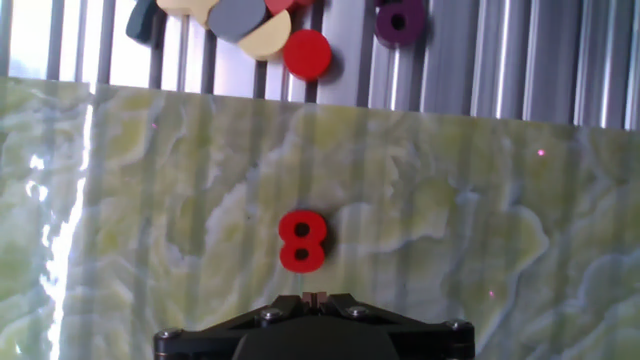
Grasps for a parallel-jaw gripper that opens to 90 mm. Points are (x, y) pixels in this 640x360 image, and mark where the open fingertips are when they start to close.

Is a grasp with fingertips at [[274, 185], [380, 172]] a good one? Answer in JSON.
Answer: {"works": false, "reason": "misses"}

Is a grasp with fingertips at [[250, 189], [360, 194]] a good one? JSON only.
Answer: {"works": false, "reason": "misses"}

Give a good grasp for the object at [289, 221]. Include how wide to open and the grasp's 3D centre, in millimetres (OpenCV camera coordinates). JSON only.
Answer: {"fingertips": [[265, 240], [341, 240]], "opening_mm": 55, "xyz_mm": [-15, 47, 328]}

